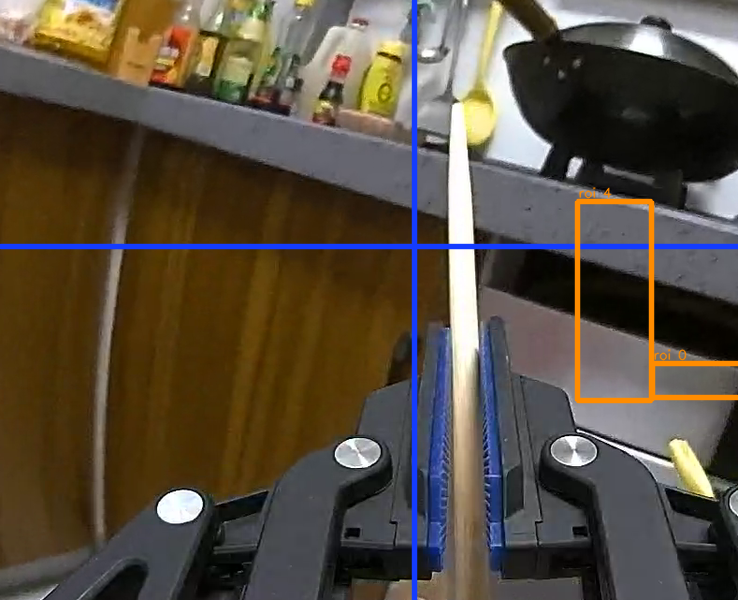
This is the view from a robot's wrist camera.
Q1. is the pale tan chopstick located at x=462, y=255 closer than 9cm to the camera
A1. no

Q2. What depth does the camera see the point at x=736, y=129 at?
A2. 51.0cm

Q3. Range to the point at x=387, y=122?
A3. 92.5cm

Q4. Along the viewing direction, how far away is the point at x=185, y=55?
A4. 90.2cm

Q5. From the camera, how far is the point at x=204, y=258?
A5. 59.0cm

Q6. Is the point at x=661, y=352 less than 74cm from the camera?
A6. yes

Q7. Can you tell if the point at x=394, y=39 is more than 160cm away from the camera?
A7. no

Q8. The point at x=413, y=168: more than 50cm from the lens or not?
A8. no

